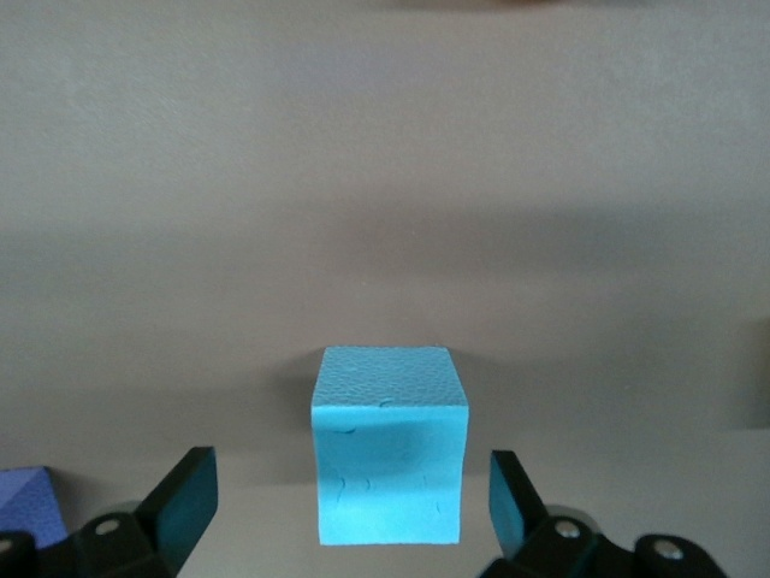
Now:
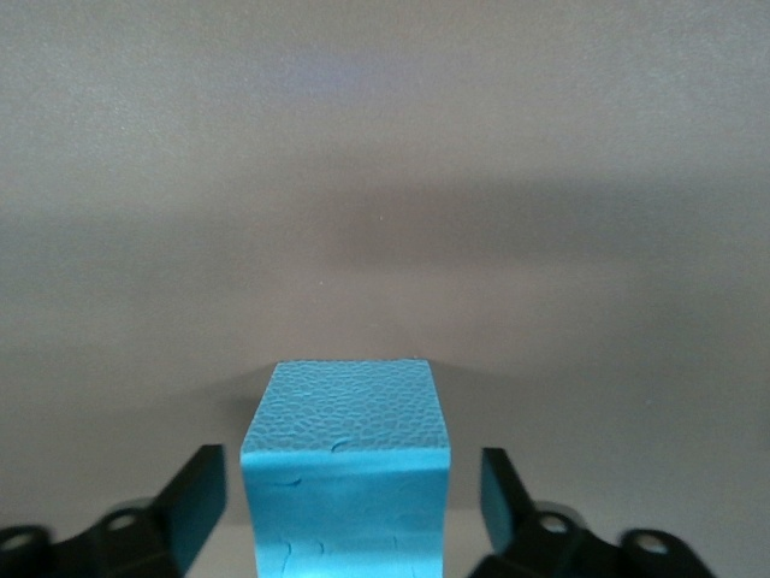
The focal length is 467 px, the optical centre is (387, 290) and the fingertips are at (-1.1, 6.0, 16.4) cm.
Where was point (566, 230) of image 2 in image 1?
[559, 245]
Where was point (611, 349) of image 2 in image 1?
[597, 343]
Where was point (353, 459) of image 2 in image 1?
[395, 413]
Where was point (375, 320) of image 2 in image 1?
[406, 314]
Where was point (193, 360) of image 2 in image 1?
[258, 343]
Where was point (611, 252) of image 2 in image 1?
[596, 263]
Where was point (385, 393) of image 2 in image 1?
[415, 370]
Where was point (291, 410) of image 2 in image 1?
[344, 379]
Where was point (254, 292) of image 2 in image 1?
[310, 289]
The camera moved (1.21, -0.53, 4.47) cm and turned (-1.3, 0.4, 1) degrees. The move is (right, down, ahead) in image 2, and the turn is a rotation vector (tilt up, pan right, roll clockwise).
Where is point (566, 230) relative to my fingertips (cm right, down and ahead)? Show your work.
Same point in image 1: (559, 245)
Lens distortion: small
Without the rotation = (559, 245) rotated by (1.3, -0.4, -1) degrees = (555, 231)
Parallax in x = 555 - 566 = -11 px
Pixels from centre = 555 - 387 = 168 px
Depth = (focal length · move right - pixels from centre · move ahead) / parallax = (467 · 1.21 - 168 · 4.47) / (-11) = (565.07 - 750.96) / (-11) = -185.89 / (-11) = 16.9 cm
Right of the camera = (x - centre x) · depth / focal length = (566 - 387) · 16.9 / 467 = 6.5 cm
Down from the camera = (y - centre y) · depth / focal length = (230 - 290) · 16.9 / 467 = -2.2 cm
Offset = (right, down, depth) - fingertips = (6.5, -2.2, 16.9) - (-1.1, 6.0, 16.4) = (7.6, -8.2, 0.5) cm
Is that point where the fingertips would close? no
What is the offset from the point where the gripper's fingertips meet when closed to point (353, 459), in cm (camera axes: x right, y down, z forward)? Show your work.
Same point in image 1: (395, 413)
Lens distortion: small
Without the rotation = (395, 413) rotated by (1.3, -0.4, -1) degrees = (394, 402)
Parallax in y = 402 - 459 = -57 px
Pixels from centre = 402 - 290 = 112 px
Depth = (focal length · move down - pixels from centre · move ahead) / parallax = (467 · (-0.53) - 112 · 4.47) / (-57) = (-247.51 - 500.64) / (-57) = -748.15 / (-57) = 13.1 cm
Right of the camera = (x - centre x) · depth / focal length = (353 - 387) · 13.1 / 467 = -1.0 cm
Down from the camera = (y - centre y) · depth / focal length = (459 - 290) · 13.1 / 467 = 4.7 cm
Offset = (right, down, depth) - fingertips = (-1.0, 4.7, 13.1) - (-1.1, 6.0, 16.4) = (0.1, -1.3, -3.3) cm
Is that point where the fingertips would close? maybe
